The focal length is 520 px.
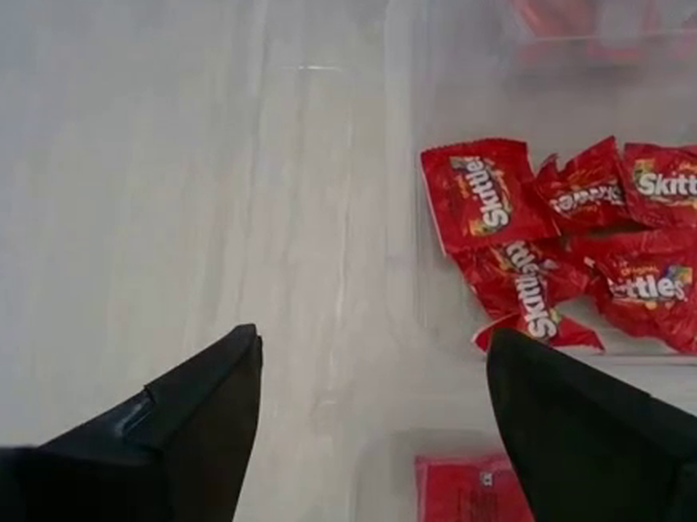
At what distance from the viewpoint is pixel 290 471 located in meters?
0.330

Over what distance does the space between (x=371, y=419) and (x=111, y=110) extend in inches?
12.00

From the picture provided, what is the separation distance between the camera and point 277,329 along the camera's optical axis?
0.351 m

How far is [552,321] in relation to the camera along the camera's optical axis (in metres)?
0.329

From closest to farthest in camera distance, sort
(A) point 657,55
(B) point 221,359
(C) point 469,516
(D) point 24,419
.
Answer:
(B) point 221,359 < (C) point 469,516 < (D) point 24,419 < (A) point 657,55

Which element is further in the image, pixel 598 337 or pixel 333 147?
pixel 333 147

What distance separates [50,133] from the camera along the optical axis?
393 mm

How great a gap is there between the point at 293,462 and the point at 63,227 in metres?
0.241

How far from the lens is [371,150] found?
37.6 centimetres

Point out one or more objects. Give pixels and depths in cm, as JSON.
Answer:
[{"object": "red packets", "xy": [593, 243], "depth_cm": 33.0}]

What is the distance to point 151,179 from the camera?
0.380 meters

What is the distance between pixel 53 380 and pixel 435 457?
0.266m

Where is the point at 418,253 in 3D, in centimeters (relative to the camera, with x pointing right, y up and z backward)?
(4.7, 0.5, -35.8)

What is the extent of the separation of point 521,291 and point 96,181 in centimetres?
31.4

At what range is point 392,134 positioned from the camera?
14.89 inches

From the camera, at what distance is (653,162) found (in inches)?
13.44

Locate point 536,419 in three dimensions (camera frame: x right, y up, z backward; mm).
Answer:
(30, -26, -86)
